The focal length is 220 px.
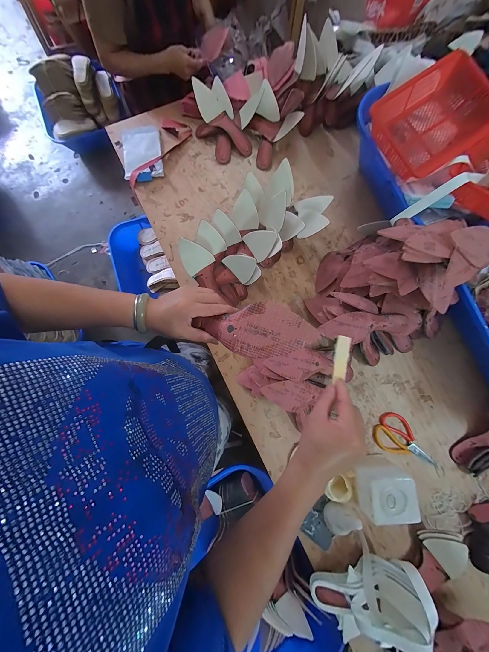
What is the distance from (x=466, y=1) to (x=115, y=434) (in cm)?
173.1

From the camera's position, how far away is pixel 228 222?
1.942ft

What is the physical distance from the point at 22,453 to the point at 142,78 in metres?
1.23

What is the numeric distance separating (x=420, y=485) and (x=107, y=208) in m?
2.20

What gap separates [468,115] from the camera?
64.4cm

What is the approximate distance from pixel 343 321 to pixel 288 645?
1.00 m

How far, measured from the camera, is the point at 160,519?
18.0cm

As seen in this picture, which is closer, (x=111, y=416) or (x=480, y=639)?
(x=111, y=416)

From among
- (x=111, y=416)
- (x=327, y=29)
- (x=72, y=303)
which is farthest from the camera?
(x=327, y=29)

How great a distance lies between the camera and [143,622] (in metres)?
0.16

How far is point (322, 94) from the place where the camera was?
773mm

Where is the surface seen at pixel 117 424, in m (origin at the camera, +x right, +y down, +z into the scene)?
(-0.113, 0.088, 0.201)

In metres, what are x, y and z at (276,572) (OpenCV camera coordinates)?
(0.040, 0.308, 0.281)

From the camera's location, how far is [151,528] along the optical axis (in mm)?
173

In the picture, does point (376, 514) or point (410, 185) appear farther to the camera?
point (410, 185)

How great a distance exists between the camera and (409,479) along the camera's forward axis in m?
0.54

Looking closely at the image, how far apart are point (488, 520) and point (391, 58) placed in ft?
4.77

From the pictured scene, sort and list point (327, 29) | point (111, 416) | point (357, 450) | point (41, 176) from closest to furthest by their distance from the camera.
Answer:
1. point (111, 416)
2. point (357, 450)
3. point (327, 29)
4. point (41, 176)

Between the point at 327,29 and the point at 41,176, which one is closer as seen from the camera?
the point at 327,29

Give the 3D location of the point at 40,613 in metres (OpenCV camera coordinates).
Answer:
(-0.113, 0.158, 0.124)

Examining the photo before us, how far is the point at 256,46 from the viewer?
5.663ft

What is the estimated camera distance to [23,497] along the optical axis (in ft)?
0.46

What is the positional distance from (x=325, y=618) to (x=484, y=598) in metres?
0.41
